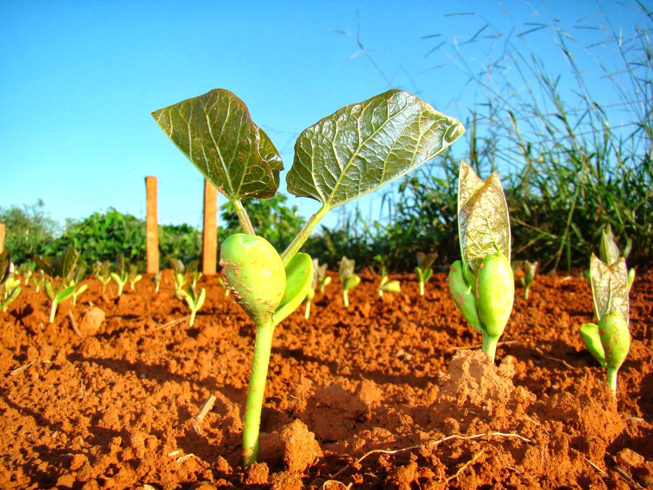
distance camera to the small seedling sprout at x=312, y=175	18.7 cm
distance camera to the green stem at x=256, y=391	18.4 cm
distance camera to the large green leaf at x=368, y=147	18.6 cm
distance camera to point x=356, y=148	18.6 cm
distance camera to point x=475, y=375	21.6 cm
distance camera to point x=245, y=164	18.1 cm
